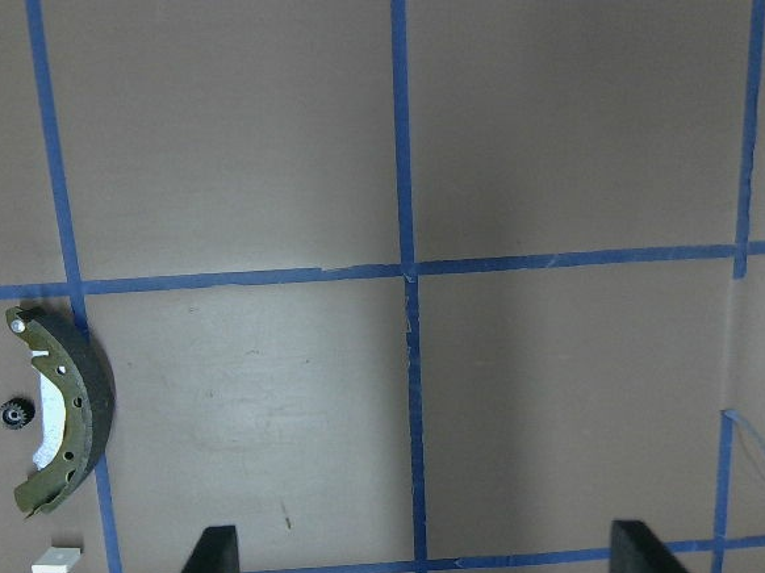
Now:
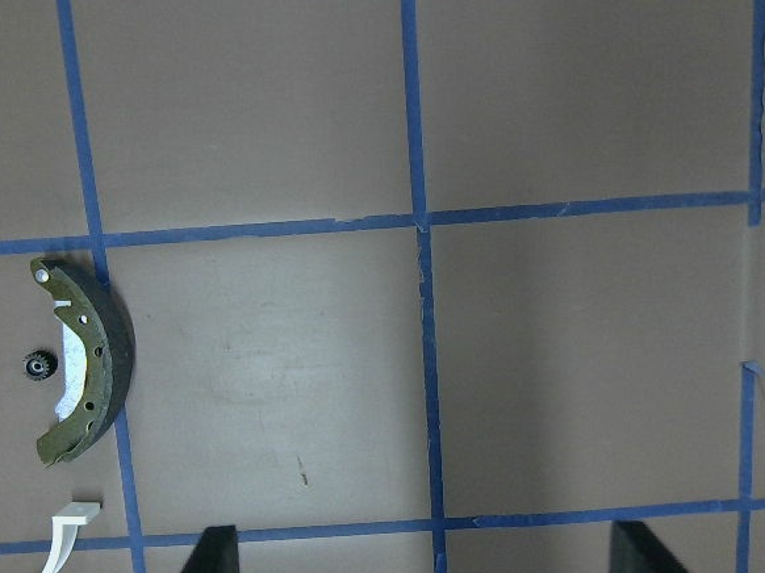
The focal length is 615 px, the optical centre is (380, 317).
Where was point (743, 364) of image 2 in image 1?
[722, 412]
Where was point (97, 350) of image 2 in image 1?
[77, 400]
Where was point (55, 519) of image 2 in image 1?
[35, 568]
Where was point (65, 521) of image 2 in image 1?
[44, 569]
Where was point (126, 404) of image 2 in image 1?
[106, 451]
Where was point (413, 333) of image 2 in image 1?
[399, 381]
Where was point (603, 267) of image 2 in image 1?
[589, 318]
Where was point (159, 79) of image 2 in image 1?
[139, 124]
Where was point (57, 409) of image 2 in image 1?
[35, 458]
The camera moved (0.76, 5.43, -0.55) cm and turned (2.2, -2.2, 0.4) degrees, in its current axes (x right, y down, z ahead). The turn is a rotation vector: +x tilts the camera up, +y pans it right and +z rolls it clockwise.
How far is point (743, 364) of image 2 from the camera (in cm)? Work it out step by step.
In image 1: (722, 412)
Lens distortion: small
With the camera's turn undone = (722, 412) rotated by (-2.2, 2.2, -0.4) degrees = (757, 436)
Parallax in y = 436 − 364 = 72 px
Pixels from centre = 436 − 317 = 119 px
Depth = (focal length × move down − pixels from centre × move ahead) / parallax = (615 × 5.43 − 119 × (-0.55)) / 72 = (3339.45 − (-65.45)) / 72 = 3404.9 / 72 = 47.3 cm
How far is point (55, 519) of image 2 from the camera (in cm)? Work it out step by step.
In image 1: (35, 568)
Lens distortion: small
With the camera's turn undone = (35, 568) rotated by (-2.2, 2.2, -0.4) degrees = (62, 593)
Parallax in y = 593 − 519 = 74 px
Pixels from centre = 593 − 317 = 276 px
Depth = (focal length × move down − pixels from centre × move ahead) / parallax = (615 × 5.43 − 276 × (-0.55)) / 74 = (3339.45 − (-151.8)) / 74 = 3491.25 / 74 = 47.2 cm
